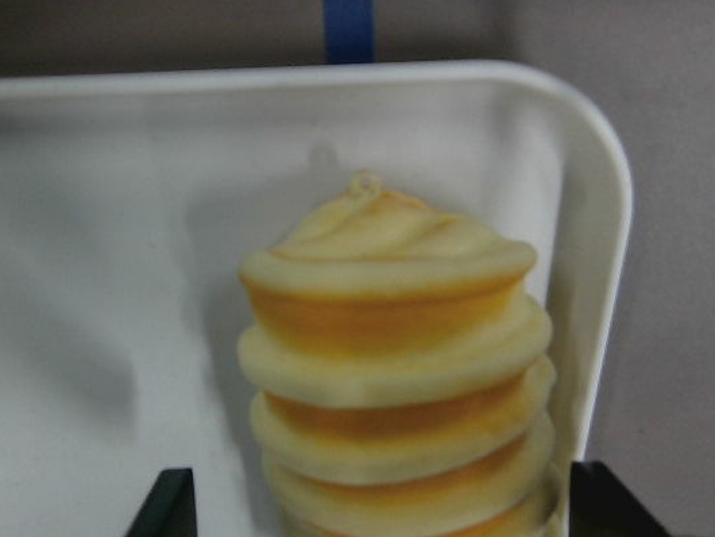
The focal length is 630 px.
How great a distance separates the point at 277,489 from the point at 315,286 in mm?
53

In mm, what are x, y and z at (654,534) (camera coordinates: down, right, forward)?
(48, 53, 116)

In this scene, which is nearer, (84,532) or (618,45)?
(618,45)

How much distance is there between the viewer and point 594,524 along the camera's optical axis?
0.446 ft

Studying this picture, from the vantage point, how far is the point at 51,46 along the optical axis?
122 mm

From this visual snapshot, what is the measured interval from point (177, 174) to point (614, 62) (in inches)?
3.72

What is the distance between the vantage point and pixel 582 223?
0.462ft

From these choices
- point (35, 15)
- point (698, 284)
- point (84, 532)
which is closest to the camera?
point (35, 15)

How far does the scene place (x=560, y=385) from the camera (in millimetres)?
160

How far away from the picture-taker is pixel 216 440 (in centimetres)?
16.9

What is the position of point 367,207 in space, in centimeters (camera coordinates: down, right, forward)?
(-1.2, 0.2, 12.2)

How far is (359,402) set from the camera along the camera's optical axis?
0.11 meters

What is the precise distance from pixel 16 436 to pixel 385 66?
0.442ft

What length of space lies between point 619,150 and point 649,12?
2.8 centimetres

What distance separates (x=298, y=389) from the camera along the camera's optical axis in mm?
116

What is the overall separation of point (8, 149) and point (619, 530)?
145 mm

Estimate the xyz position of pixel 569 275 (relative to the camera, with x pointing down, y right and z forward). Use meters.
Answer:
(0.002, 0.049, 0.147)

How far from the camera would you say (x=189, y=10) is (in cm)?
12.0

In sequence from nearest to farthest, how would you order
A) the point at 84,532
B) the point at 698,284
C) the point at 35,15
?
the point at 35,15, the point at 698,284, the point at 84,532

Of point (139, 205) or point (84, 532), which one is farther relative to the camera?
point (84, 532)

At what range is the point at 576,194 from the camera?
0.455ft

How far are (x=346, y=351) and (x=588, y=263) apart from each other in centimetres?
6.4
